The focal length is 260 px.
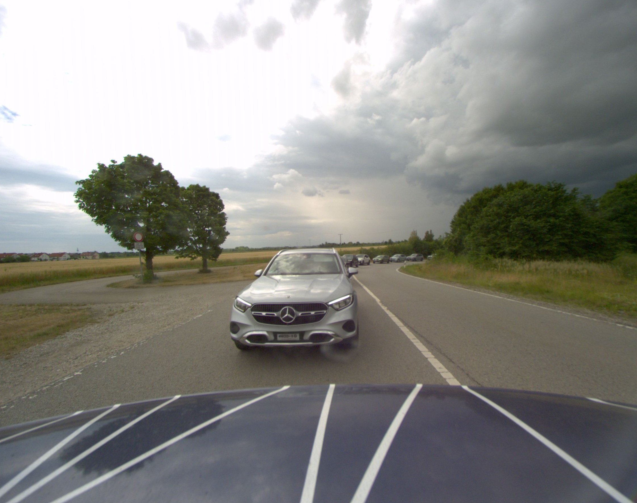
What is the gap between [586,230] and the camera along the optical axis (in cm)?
1597

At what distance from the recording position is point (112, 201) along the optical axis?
52.6 ft

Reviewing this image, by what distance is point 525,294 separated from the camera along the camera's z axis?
8991 mm

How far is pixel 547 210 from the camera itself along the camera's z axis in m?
17.1

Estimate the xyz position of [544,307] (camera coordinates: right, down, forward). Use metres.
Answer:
(6.75, 1.69, 7.26)

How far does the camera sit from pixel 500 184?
2724 cm

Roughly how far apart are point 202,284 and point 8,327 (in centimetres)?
793

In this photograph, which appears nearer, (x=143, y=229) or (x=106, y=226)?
(x=106, y=226)

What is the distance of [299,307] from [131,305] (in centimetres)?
955

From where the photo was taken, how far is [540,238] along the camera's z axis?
17169mm

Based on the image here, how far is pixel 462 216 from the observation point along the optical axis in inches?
1160

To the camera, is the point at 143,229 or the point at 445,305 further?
the point at 143,229

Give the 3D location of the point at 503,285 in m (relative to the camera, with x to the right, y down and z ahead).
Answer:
(8.63, 1.59, 11.44)

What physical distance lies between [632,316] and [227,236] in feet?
86.7

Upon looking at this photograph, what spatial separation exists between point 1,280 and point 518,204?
124ft

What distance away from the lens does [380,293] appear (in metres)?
10.2

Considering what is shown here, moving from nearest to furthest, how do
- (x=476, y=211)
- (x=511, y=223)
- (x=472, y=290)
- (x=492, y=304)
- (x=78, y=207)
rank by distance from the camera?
(x=492, y=304), (x=472, y=290), (x=78, y=207), (x=511, y=223), (x=476, y=211)

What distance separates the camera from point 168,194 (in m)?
17.7

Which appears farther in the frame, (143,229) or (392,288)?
(143,229)

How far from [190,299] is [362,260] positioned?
30330 millimetres

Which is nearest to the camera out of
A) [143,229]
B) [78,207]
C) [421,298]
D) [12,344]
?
[12,344]

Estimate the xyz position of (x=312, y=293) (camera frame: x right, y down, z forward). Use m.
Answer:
(-0.07, 0.63, 3.80)

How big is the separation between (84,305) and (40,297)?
5.86 m
